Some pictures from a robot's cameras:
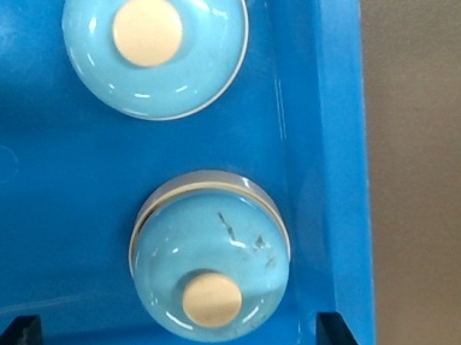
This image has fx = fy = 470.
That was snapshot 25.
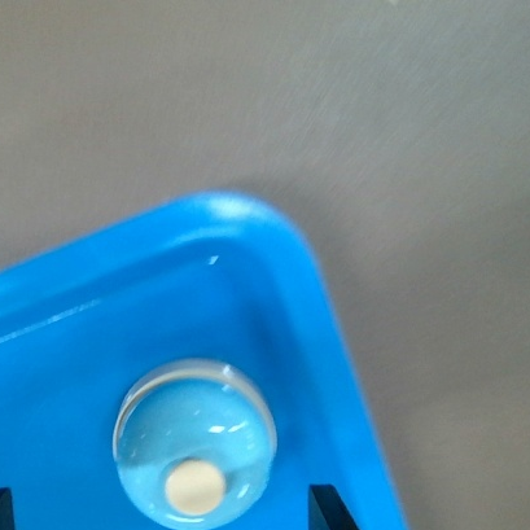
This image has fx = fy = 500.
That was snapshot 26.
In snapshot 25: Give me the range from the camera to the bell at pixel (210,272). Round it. Approximately 6 in.
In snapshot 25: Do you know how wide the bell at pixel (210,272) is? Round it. Roughly 2 in.
